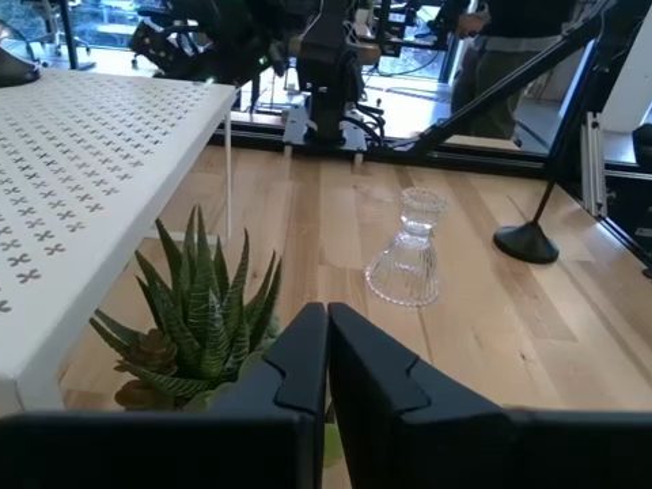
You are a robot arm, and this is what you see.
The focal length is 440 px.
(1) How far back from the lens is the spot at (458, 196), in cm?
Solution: 67.4 cm or so.
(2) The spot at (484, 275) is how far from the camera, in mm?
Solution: Close to 495 mm.
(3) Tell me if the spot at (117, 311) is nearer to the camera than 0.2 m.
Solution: No
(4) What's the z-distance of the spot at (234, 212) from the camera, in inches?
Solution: 21.8 in.
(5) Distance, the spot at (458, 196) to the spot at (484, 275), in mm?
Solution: About 209 mm, straight-line.
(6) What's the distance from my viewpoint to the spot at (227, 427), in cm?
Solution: 3.4 cm from the camera.
